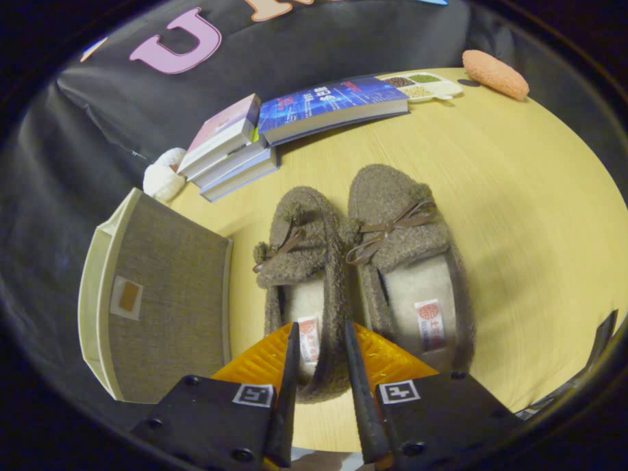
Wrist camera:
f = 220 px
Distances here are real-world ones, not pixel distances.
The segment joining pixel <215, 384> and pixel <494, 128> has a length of eighteen inches.
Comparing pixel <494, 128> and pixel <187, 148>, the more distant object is pixel <187, 148>.
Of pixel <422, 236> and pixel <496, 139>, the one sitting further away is pixel <496, 139>.
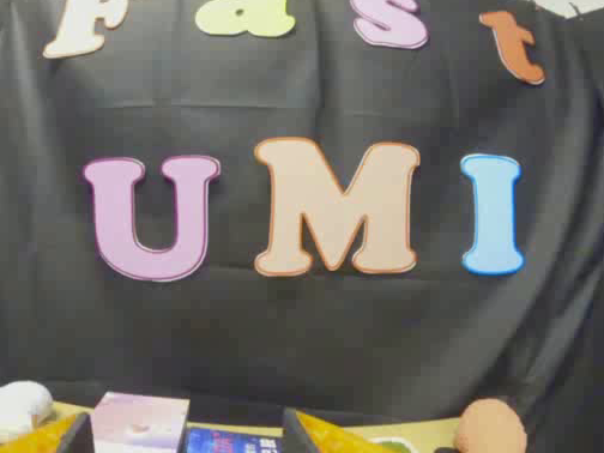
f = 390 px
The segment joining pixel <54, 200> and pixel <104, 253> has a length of eight inches.
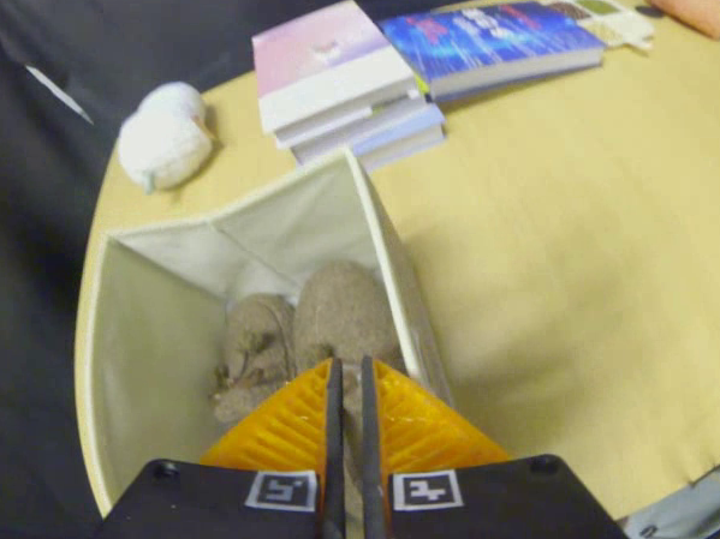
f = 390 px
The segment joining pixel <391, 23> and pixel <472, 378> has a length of nineteen inches.
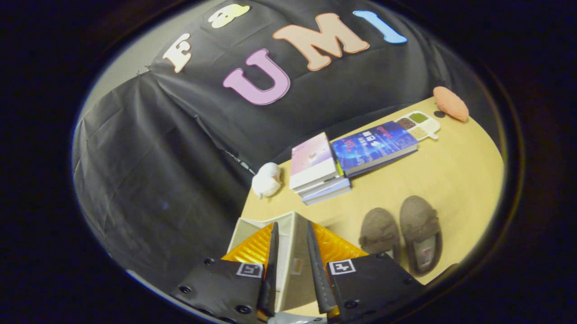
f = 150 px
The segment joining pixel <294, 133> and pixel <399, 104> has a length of twenty-five inches.
